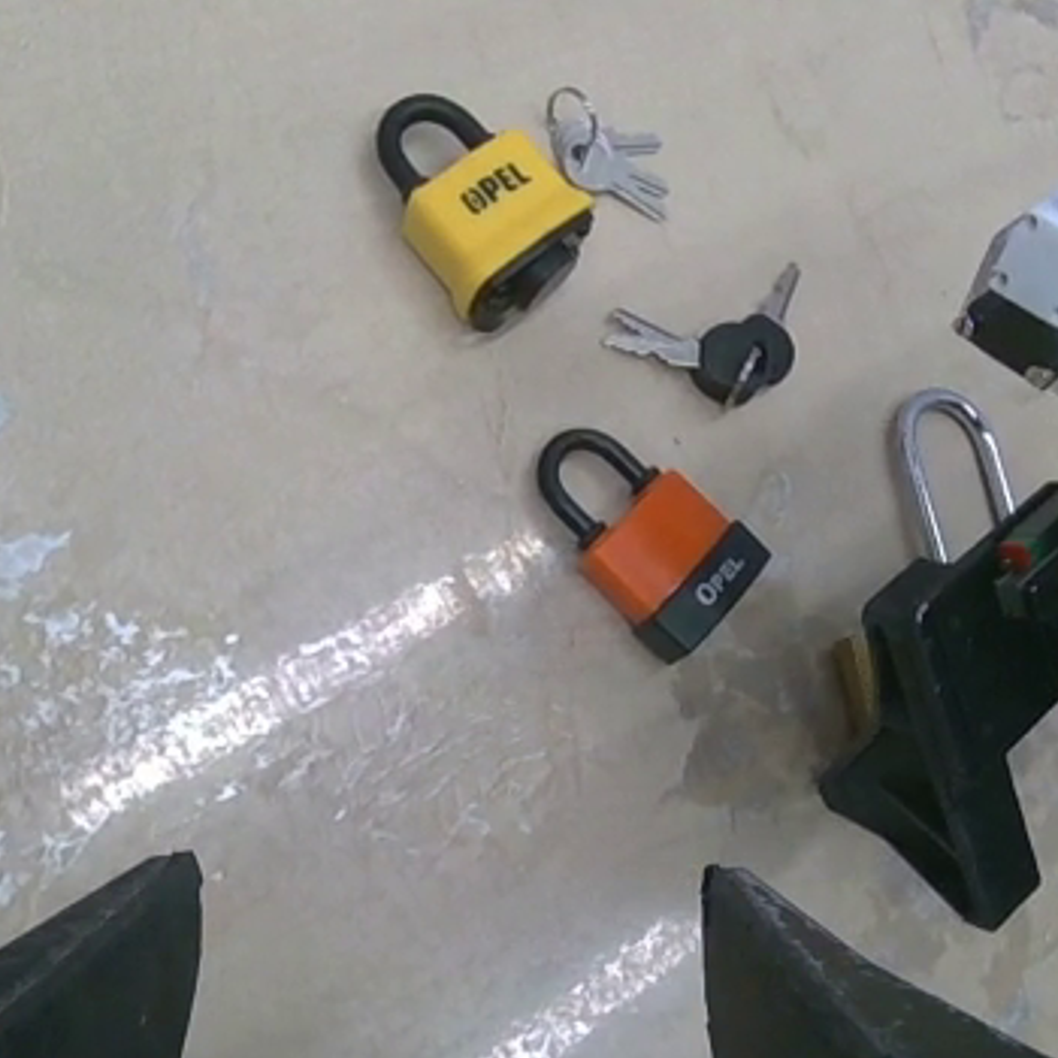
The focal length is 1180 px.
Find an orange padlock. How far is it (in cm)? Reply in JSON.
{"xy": [660, 551], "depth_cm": 34.2}
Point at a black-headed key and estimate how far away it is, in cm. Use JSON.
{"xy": [736, 349], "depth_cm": 37.3}
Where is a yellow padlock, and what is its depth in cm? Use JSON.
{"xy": [488, 204], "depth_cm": 33.4}
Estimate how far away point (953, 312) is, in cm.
43.2
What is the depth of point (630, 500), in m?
0.36
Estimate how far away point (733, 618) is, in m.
0.37
